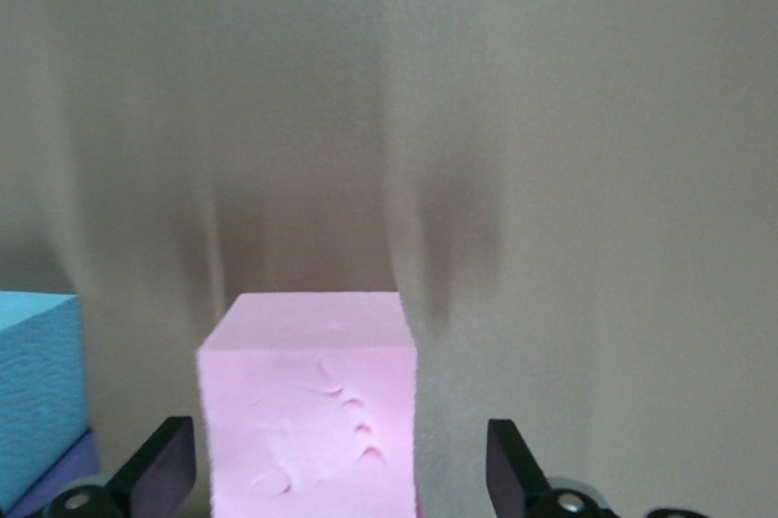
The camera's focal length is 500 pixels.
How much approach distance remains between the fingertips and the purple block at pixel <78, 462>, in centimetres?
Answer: Looks like 3.0 cm.
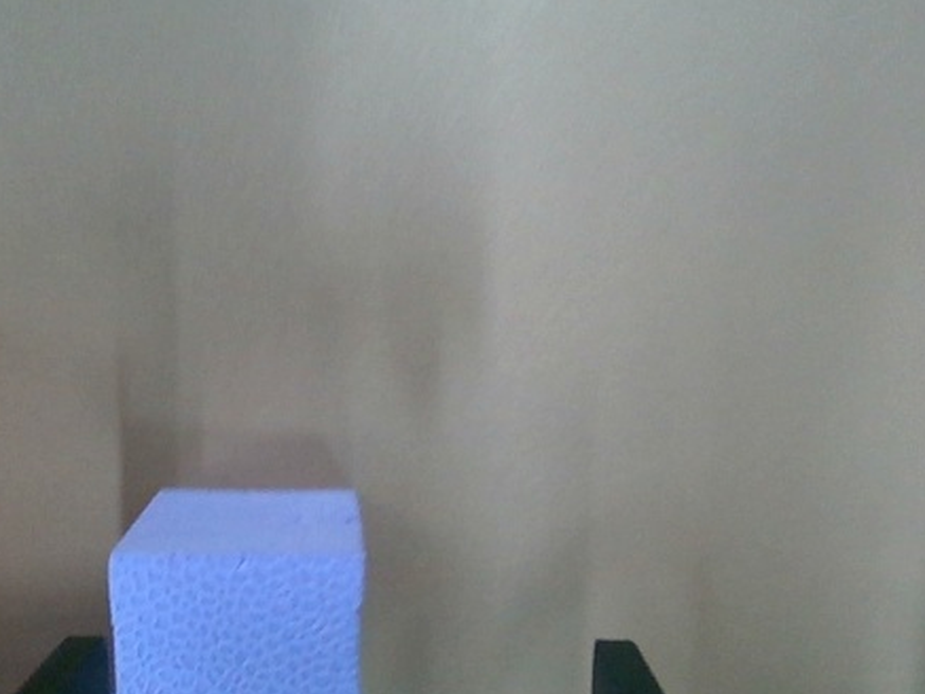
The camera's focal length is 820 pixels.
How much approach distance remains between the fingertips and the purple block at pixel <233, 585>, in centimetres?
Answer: Looks like 1.4 cm.
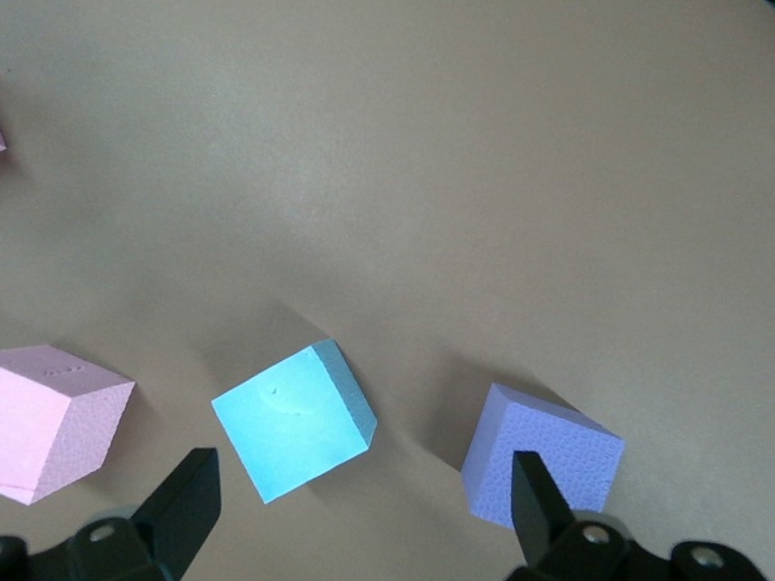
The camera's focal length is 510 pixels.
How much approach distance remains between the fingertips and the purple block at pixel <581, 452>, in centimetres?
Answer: Looks like 8.1 cm.
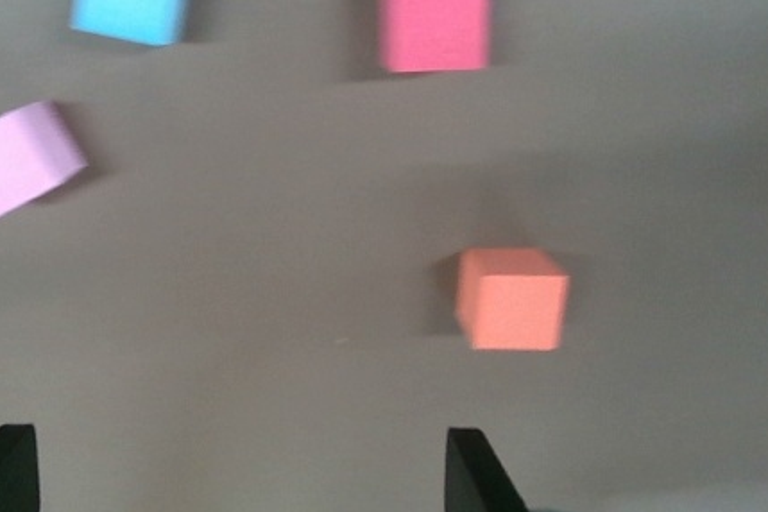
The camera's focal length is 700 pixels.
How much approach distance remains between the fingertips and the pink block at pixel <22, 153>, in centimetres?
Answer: Looks like 33.1 cm.
